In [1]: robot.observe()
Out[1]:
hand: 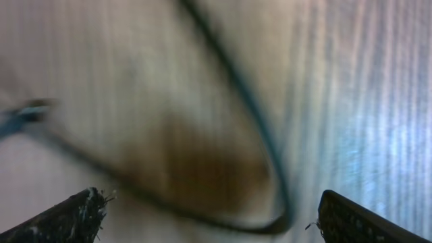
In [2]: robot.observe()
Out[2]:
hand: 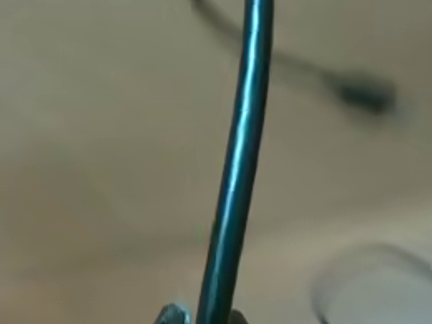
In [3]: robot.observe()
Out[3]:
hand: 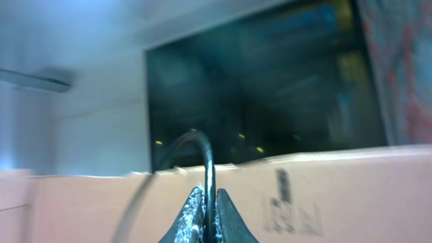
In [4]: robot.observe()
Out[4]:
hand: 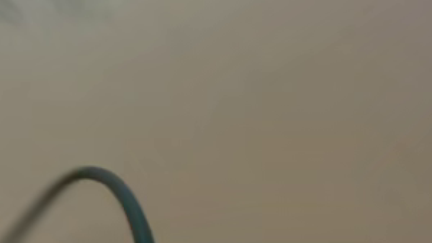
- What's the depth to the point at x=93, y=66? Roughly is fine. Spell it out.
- twenty-eight centimetres
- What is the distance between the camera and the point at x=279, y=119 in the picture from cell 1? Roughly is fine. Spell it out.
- thirteen centimetres
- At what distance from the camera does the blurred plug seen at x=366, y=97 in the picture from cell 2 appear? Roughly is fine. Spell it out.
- forty-nine centimetres
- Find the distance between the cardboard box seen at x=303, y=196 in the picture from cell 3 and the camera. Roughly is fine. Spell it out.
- forty-two centimetres
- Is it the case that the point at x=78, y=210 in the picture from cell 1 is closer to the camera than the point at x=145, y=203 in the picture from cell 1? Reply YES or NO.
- YES
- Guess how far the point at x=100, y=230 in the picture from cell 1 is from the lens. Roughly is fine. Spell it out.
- thirteen centimetres
